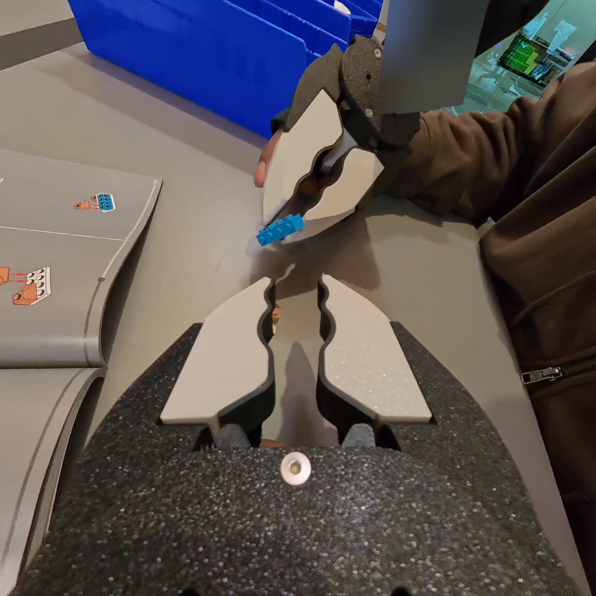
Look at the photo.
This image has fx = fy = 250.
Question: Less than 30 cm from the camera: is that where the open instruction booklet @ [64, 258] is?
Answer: yes

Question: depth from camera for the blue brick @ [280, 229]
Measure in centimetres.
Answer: about 14.9 cm

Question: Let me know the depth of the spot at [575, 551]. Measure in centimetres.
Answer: about 16.5 cm

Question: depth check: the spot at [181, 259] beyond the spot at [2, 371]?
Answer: yes

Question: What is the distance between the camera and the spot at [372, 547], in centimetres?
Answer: about 4.0 cm

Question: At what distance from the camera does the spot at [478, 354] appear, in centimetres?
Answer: about 23.2 cm

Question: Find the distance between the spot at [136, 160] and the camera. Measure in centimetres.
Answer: about 23.9 cm

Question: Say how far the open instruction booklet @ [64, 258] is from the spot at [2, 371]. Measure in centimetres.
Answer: about 6.5 cm

